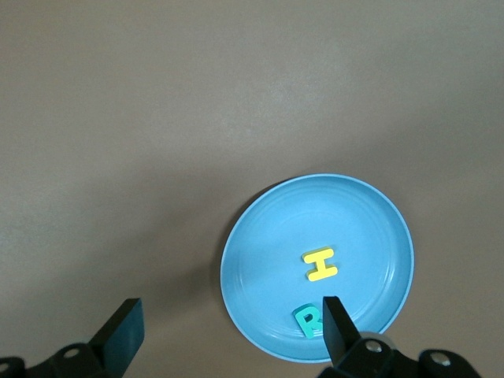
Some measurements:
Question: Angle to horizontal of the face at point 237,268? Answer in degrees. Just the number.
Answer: 28

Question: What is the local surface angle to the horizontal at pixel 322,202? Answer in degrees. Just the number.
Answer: 13

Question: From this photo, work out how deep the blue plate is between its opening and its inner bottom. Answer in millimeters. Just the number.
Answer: 19

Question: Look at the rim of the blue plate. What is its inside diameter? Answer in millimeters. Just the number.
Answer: 189

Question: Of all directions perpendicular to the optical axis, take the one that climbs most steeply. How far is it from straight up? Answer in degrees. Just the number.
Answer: 81

